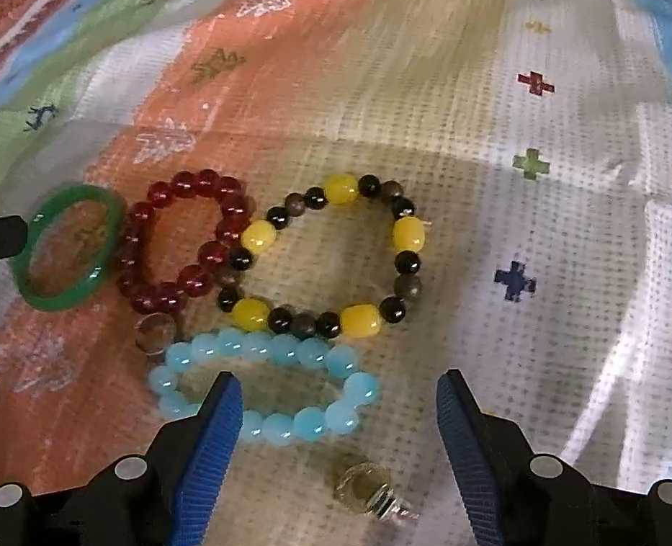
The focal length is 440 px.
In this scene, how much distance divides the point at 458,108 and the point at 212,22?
0.642ft

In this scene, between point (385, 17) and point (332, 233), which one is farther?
point (385, 17)

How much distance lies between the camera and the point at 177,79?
25.0 centimetres

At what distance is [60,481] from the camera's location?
14.6 cm

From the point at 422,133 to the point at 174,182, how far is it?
0.118 metres

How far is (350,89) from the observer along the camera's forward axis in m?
0.213

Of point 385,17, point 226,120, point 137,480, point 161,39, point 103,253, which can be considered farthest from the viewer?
point 161,39

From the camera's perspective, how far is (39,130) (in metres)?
0.258

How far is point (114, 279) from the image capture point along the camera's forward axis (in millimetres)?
188

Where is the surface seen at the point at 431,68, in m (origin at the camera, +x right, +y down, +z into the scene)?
(0.050, -0.107, 0.211)

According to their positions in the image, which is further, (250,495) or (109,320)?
(109,320)

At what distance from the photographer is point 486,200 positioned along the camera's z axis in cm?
17.0

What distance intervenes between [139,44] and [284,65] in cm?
13.7

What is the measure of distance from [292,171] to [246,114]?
0.172 feet

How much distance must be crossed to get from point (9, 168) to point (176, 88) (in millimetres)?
140

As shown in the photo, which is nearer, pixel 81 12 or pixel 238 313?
pixel 238 313

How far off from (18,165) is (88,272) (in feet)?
0.454

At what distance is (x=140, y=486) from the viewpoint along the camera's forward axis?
69mm

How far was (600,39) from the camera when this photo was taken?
0.205 metres

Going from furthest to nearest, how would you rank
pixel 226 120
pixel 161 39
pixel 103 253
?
pixel 161 39 → pixel 226 120 → pixel 103 253

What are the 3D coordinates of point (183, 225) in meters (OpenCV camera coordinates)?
(-0.070, -0.022, 0.194)

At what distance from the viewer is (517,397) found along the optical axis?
0.444 ft

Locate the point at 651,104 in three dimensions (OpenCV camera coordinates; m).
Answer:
(0.165, -0.089, 0.177)
